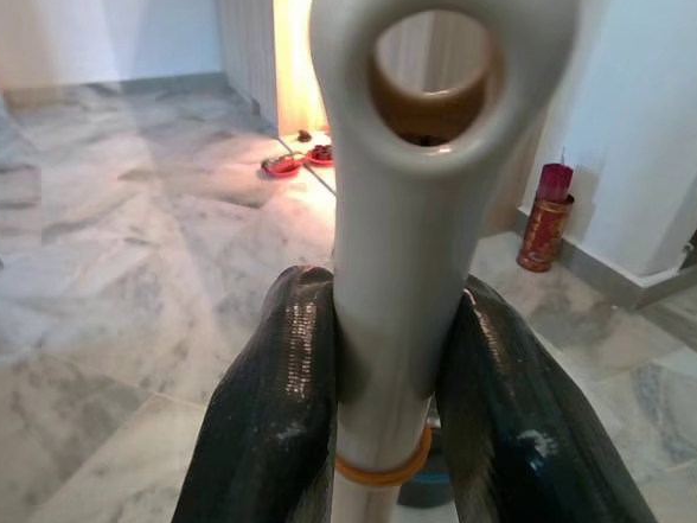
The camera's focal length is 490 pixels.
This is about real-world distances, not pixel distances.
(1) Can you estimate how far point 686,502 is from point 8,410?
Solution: I get 125.7cm.
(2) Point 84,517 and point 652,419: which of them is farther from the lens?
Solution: Probably point 652,419.
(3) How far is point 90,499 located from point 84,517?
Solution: roughly 2.7cm
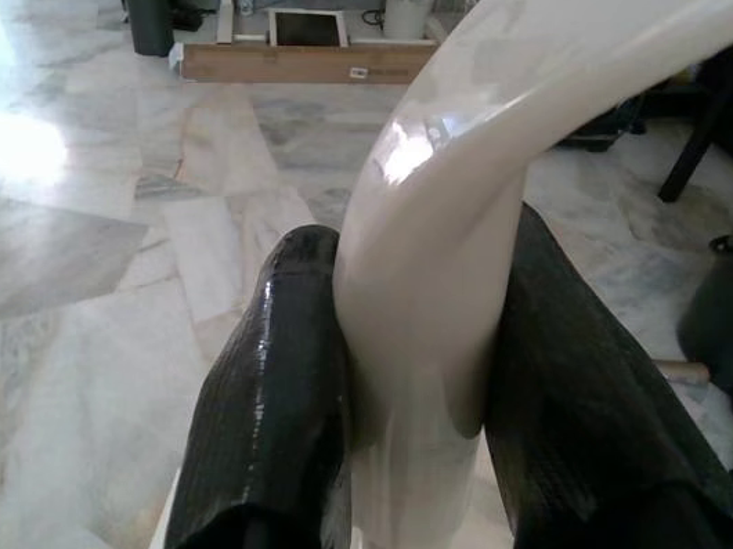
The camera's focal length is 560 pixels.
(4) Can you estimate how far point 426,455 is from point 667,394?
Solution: I get 3.6cm.
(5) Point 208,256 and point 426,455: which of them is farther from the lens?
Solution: Probably point 208,256.
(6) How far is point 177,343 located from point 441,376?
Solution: roughly 91.9cm
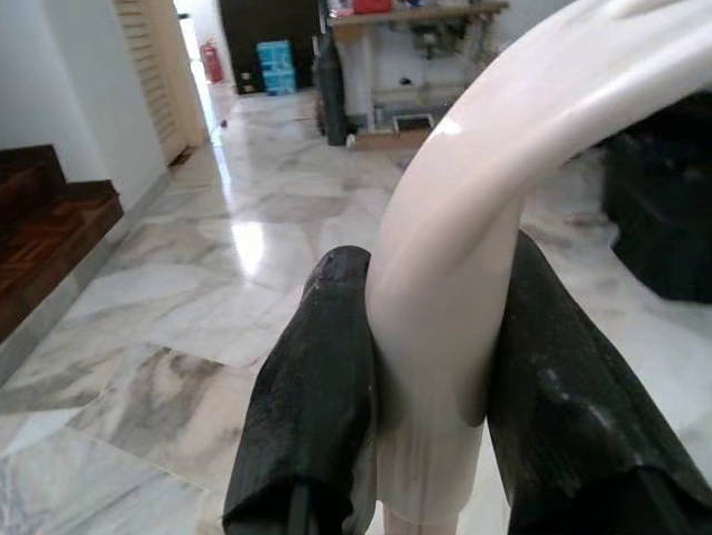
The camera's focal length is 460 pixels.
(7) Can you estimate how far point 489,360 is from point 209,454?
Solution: I get 104.9cm.
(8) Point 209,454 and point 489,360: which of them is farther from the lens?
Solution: Probably point 209,454.
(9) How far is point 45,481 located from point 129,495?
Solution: roughly 20.6cm
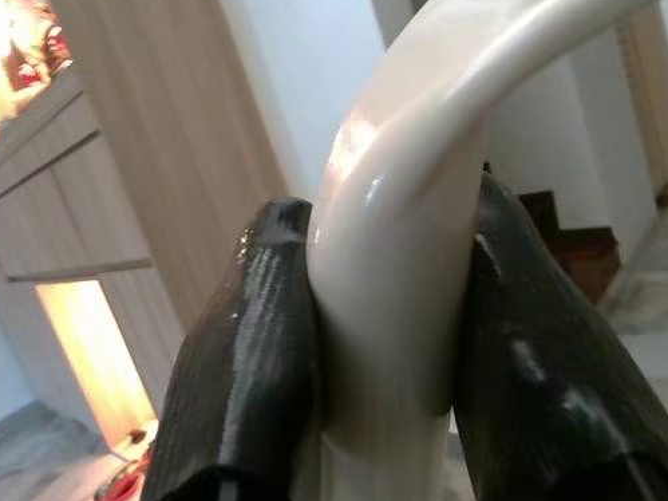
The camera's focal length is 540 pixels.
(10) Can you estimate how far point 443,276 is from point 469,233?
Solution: I get 0.6cm.
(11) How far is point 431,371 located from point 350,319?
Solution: roughly 1.4cm
